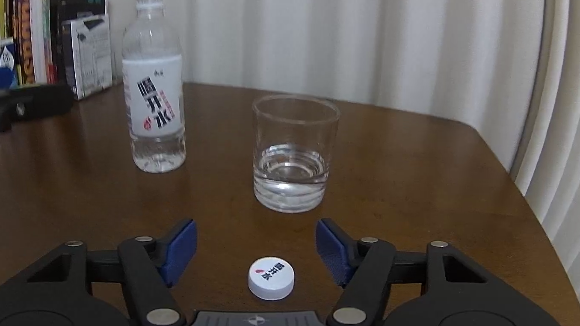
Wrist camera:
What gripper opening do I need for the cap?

2.9 cm or so.

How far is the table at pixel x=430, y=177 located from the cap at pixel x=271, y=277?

Approximately 23.3 cm.

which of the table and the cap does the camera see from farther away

Looks like the table.

